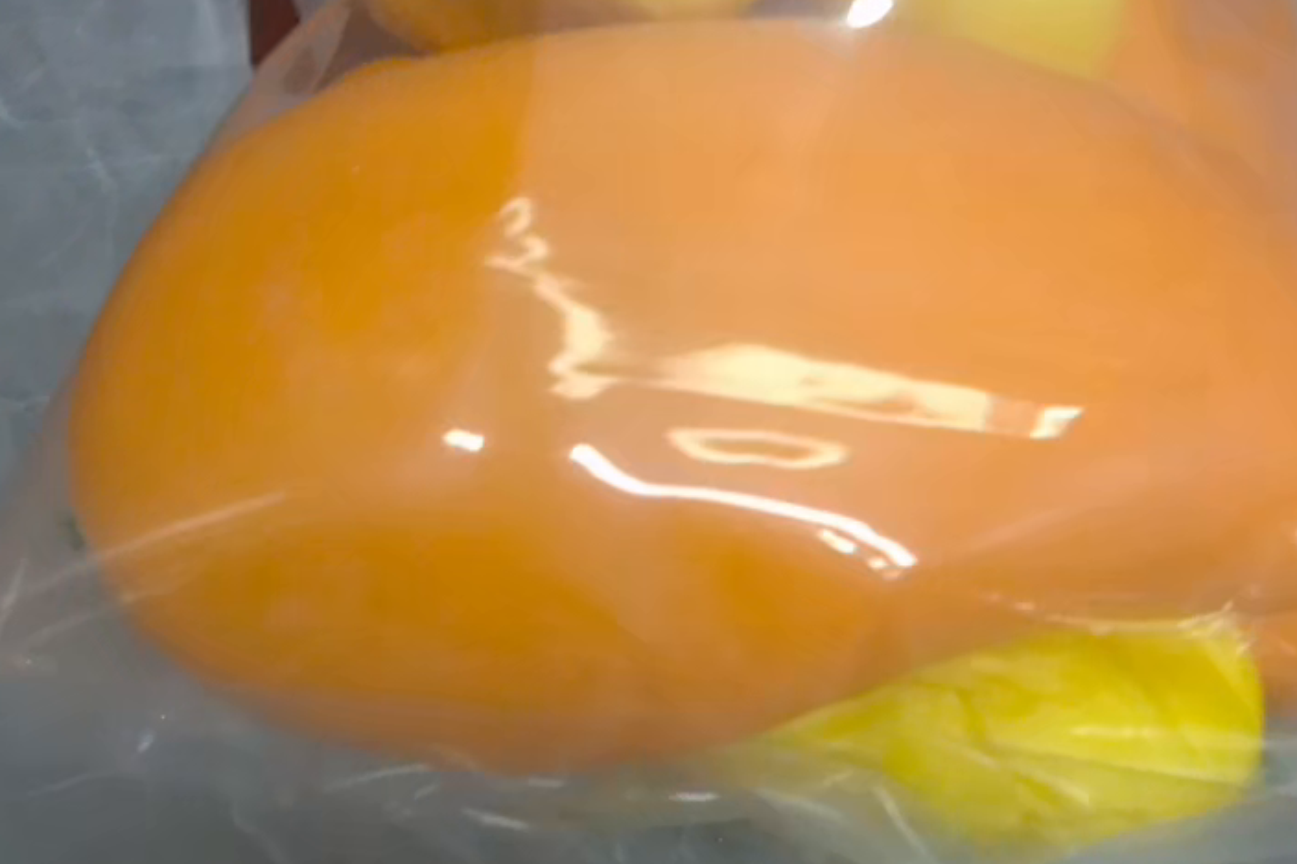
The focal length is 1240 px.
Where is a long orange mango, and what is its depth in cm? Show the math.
Location: (645, 374)
Edges: (658, 24), (816, 706)
Apparent size = sqrt((816 - 658)^2 + (706 - 24)^2) = 700 px
Real size: about 6.7 cm
Distance = focal length * real size / apparent size = 1240 * 6.7 / 700 = 11.9 cm
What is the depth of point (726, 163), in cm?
12.2
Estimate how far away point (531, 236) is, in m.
0.115
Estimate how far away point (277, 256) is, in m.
0.119
